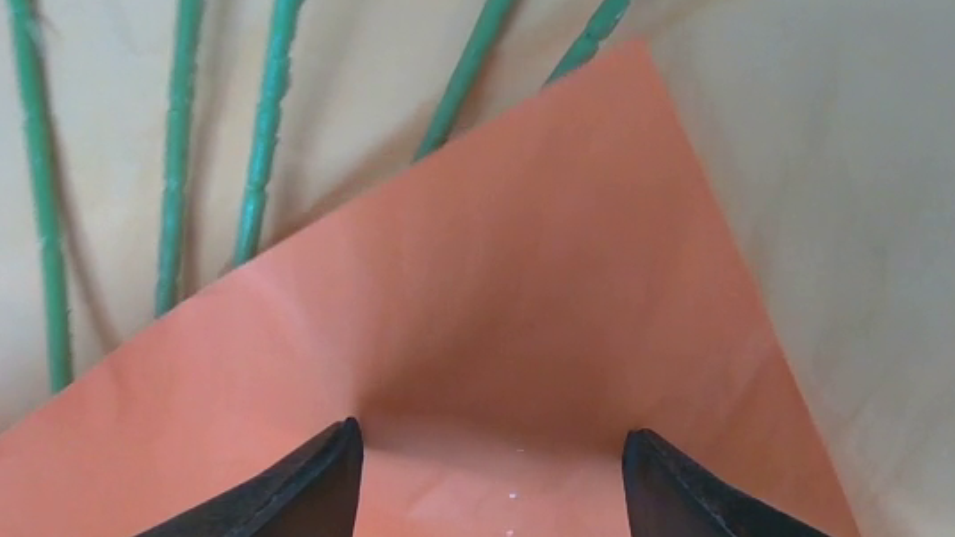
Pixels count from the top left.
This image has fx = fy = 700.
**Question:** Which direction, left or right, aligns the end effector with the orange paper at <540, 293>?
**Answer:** right

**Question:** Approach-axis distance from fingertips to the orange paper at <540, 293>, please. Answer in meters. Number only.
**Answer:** 0.026

